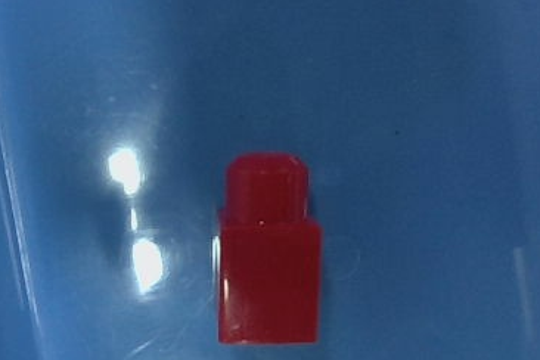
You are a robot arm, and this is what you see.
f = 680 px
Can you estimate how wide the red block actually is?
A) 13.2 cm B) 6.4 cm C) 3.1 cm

C

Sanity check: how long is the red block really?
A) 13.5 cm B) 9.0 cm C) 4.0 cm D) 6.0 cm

D

